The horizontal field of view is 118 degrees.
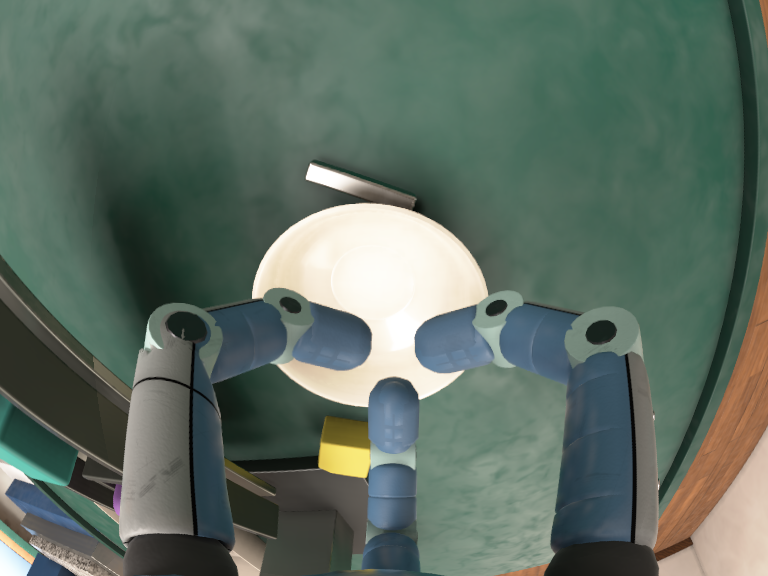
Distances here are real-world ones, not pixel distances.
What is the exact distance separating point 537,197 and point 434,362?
156mm

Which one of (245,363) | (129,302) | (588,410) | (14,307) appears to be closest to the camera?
(588,410)

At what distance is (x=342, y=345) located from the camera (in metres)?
0.107

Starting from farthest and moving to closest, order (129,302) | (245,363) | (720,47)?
1. (129,302)
2. (720,47)
3. (245,363)

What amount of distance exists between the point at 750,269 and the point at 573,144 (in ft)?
0.690

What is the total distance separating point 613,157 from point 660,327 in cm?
16.0

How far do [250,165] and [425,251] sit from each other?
11.9 centimetres

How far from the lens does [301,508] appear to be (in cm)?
36.1

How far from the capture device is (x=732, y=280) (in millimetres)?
234

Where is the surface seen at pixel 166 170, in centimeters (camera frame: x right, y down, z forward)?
(-14.5, -7.8, 21.1)

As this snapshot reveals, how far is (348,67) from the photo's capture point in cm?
18.4

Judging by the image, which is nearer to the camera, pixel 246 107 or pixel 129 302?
pixel 246 107

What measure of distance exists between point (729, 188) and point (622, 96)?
0.431 ft

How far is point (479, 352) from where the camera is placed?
101 millimetres

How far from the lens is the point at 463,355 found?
0.104 m

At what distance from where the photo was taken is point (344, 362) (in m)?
0.109

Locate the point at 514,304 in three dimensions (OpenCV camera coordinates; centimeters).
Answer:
(3.6, 0.5, 9.8)

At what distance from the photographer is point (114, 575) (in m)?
0.628

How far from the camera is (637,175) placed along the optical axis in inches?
8.01

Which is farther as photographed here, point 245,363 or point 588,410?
point 245,363

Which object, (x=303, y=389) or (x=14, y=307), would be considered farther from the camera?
(x=303, y=389)

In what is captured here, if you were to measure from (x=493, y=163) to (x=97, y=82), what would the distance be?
0.275m

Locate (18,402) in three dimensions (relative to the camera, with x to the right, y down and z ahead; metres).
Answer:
(-0.140, 0.044, 0.090)
